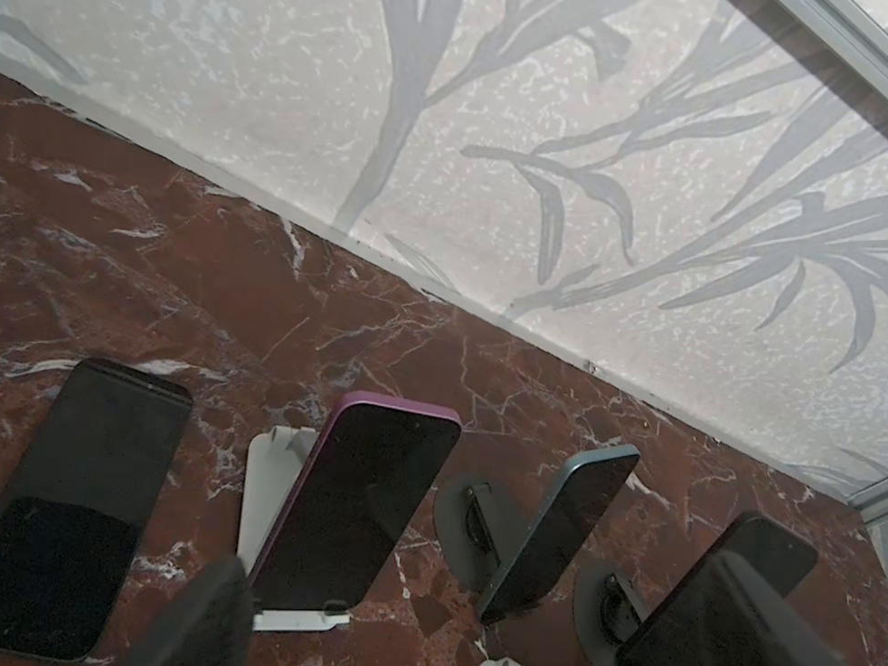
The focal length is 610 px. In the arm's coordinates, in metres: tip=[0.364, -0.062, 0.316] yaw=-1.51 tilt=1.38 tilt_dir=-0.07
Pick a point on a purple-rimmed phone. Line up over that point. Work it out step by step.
Purple-rimmed phone: pixel (355, 502)
Going straight down, the gripper lands: below the image
Error right in the image ≈ 0.063 m
Error up in the image ≈ 0.125 m
Image right, in the arm's axes = (cos(yaw), sin(yaw)) = (cos(-1.51), sin(-1.51)) = (0.061, -0.998)
Image up, in the arm's axes = (-sin(yaw), cos(yaw)) = (0.998, 0.061)
Move = error right × image right + error up × image up = 0.063 × (0.061, -0.998) + 0.125 × (0.998, 0.061) = (0.129, -0.055) m
Target = tip + move = (0.364, -0.062) + (0.129, -0.055) = (0.493, -0.117) m
Length of the move = √(0.129² + (-0.055)²) = 0.140 m
Lined up to begin with (within 0.02 m)? 0.140 ≥ 0.02, so no
